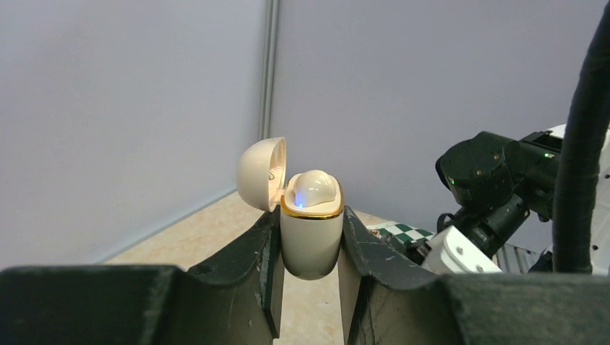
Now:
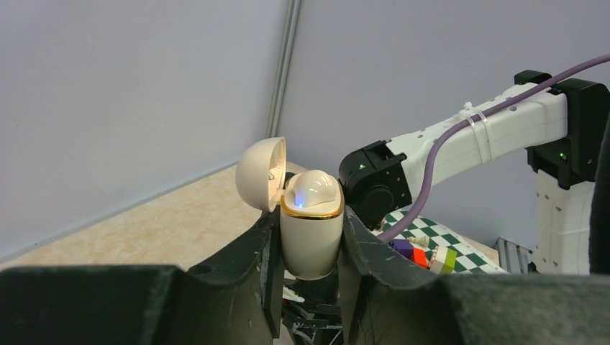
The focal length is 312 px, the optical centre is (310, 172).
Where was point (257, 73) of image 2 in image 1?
[241, 104]
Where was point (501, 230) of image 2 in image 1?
hidden
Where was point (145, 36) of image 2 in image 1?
[128, 82]
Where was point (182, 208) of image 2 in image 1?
[177, 244]
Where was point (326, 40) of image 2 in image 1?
[304, 66]
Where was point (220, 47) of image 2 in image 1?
[202, 84]
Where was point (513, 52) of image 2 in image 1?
[482, 60]
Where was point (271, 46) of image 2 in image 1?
[253, 77]
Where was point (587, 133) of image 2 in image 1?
moved
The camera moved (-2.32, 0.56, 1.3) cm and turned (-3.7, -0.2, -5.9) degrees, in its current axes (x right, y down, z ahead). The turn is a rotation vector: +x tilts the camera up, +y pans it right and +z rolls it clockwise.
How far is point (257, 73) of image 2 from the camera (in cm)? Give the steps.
In image 1: (241, 104)
Lens distortion: small
Without the rotation = (241, 104) rotated by (3.7, 0.2, 5.9) degrees = (249, 76)
Parallax in x = 249 - 257 = -8 px, too small to triangulate
Depth ≈ 86.8 cm
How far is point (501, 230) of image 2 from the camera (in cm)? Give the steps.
In image 1: hidden, so can't triangulate
Depth ≈ 81.3 cm
